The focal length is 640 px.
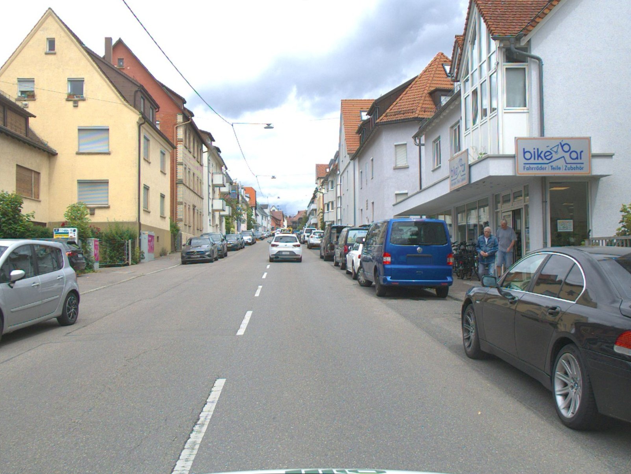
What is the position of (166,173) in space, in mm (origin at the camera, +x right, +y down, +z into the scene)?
(-10516, -4249, 44774)

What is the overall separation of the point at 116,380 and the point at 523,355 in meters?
4.31

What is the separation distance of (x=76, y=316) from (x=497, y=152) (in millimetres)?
11997

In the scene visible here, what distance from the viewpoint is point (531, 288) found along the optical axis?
670 cm

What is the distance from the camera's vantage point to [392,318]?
1190 centimetres

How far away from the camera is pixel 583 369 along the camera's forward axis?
551cm

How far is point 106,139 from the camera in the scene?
1419 inches

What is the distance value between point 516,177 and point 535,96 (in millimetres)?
2190

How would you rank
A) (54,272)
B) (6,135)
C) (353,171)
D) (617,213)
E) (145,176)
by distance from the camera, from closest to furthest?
(54,272) → (617,213) → (6,135) → (145,176) → (353,171)

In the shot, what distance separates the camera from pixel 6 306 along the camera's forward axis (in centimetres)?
939

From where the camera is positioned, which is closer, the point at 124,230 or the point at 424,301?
the point at 424,301

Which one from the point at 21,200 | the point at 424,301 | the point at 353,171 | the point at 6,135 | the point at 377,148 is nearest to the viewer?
the point at 424,301

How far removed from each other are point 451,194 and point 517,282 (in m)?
14.1

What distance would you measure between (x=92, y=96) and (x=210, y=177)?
3660 centimetres

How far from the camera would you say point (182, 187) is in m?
52.0

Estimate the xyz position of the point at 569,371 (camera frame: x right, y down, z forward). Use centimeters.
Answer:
(225, 113, 569)

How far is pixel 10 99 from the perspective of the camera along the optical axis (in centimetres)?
3580

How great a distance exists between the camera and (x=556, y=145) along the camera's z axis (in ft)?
54.5

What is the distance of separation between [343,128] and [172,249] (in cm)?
2630

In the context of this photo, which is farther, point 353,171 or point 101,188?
point 353,171

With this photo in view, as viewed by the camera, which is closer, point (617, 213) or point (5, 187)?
point (617, 213)

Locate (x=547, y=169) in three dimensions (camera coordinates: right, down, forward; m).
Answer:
(5.99, -1.67, 16.56)

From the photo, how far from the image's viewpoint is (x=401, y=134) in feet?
133
